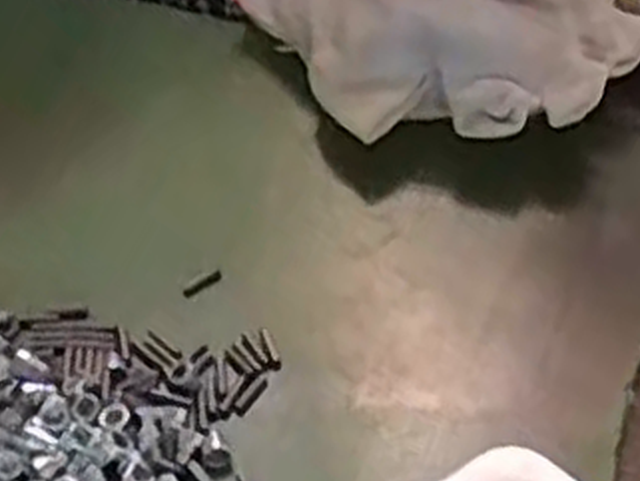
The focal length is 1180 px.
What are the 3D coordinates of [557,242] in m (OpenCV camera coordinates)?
(0.074, 0.001, 0.365)

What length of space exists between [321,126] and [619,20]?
10.0 centimetres

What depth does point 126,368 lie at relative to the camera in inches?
13.38

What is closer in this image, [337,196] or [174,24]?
[337,196]

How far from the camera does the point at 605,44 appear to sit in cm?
37.2

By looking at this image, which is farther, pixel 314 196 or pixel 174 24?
pixel 174 24

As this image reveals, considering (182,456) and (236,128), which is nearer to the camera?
(182,456)

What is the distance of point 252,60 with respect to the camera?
16.11 inches

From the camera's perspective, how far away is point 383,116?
37.2 centimetres

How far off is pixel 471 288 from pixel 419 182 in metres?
0.045

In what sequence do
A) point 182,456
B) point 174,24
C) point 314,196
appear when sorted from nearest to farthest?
1. point 182,456
2. point 314,196
3. point 174,24

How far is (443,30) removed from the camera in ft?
1.186

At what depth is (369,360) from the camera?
34.0 cm

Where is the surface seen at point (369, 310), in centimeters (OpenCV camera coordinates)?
(1.5, 2.1, 35.2)

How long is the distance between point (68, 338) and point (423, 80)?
13.3 cm

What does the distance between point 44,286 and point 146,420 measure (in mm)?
65

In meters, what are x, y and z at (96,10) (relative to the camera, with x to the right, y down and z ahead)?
(-0.078, -0.080, 0.429)

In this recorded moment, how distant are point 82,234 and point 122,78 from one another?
6.3 cm

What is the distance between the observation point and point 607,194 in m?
0.375

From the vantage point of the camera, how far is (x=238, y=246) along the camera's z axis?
14.52 inches

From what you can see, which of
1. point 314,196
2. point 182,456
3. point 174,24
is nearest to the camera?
point 182,456

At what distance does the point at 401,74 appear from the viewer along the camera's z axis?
0.370 m
